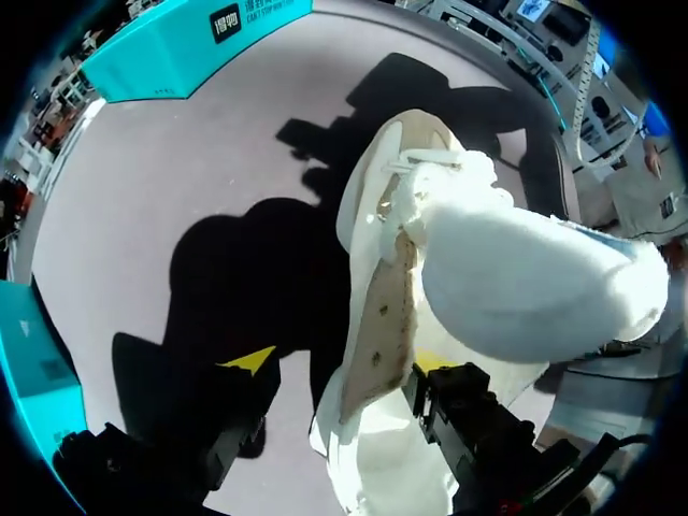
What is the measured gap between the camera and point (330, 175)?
183mm

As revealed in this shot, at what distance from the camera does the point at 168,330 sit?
0.146 m

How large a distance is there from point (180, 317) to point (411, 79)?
0.381m

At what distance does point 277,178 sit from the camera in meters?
0.177

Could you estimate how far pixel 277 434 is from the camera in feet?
0.471

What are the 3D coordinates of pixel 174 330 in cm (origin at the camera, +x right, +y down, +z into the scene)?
(-14.0, 5.7, 14.7)

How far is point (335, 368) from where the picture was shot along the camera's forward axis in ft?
0.524

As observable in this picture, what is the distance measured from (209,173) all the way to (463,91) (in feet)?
1.191

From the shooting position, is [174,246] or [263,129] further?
[263,129]

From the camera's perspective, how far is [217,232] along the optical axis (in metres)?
0.165

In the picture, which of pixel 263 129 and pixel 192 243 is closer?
pixel 192 243

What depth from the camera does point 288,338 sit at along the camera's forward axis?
159mm

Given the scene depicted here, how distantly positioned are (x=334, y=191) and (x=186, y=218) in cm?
13.3

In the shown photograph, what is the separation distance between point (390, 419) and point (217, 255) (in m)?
0.195

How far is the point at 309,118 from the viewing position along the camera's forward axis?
0.628 ft

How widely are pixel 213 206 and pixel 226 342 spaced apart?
0.366ft

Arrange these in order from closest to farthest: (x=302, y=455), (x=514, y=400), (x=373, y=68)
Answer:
(x=302, y=455) < (x=514, y=400) < (x=373, y=68)

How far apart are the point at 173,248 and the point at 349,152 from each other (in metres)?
0.179

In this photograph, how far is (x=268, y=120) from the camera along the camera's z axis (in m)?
0.186

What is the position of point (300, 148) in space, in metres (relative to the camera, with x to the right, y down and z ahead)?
(-0.037, -0.103, 0.184)

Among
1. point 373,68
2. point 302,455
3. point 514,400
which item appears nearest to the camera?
point 302,455

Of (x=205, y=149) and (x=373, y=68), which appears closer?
(x=205, y=149)

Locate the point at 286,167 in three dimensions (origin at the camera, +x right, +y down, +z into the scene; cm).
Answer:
(-4.8, -8.3, 18.0)
